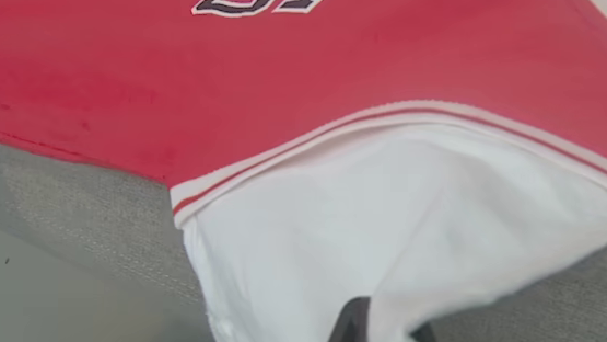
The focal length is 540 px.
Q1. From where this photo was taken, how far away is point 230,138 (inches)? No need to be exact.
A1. 9

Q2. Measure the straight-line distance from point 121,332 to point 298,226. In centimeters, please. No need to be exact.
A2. 62

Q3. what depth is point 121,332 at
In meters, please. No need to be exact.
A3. 0.69

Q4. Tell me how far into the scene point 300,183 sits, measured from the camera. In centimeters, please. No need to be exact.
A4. 15

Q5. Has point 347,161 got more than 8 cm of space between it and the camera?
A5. yep

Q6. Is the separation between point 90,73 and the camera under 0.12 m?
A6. nope

